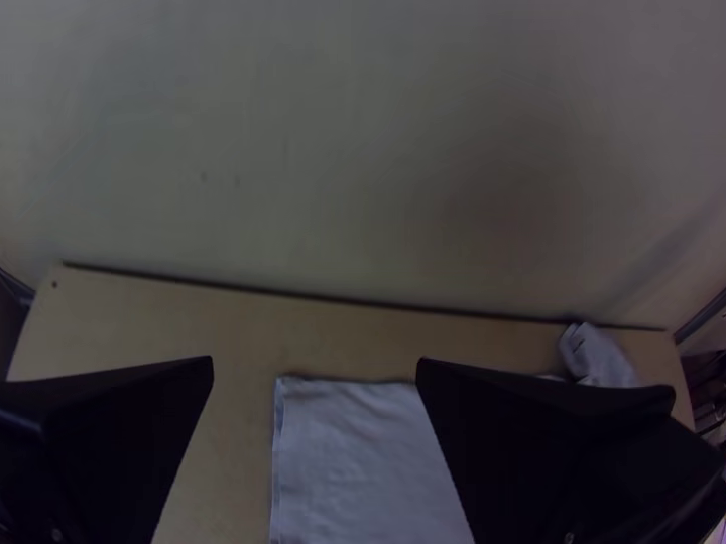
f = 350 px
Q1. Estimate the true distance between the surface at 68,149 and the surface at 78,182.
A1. ~0.040 meters

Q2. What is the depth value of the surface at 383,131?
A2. ~0.254 meters

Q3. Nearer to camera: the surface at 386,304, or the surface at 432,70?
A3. the surface at 432,70

